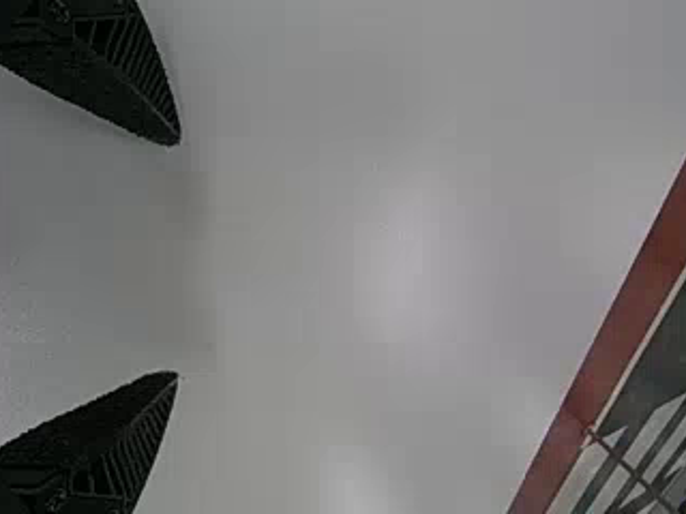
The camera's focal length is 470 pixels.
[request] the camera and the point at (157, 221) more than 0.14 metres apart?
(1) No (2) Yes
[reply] (2) Yes
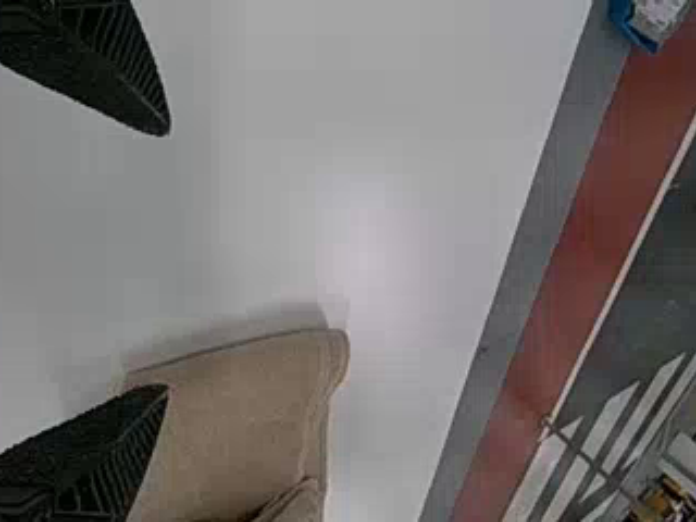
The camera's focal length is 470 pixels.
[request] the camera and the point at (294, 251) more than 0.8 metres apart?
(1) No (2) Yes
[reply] (1) No
